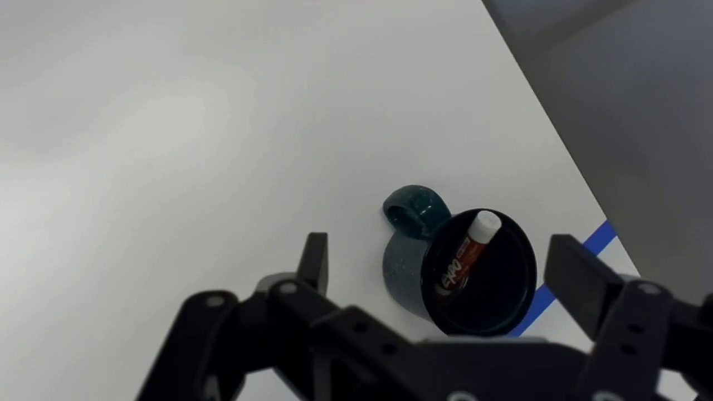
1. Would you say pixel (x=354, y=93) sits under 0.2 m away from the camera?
No.
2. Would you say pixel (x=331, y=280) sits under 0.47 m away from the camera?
Yes.
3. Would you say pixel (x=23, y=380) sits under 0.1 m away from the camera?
No.
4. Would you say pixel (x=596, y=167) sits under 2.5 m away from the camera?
Yes.
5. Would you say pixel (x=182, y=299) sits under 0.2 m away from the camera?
No.
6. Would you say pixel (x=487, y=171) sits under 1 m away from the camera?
Yes.
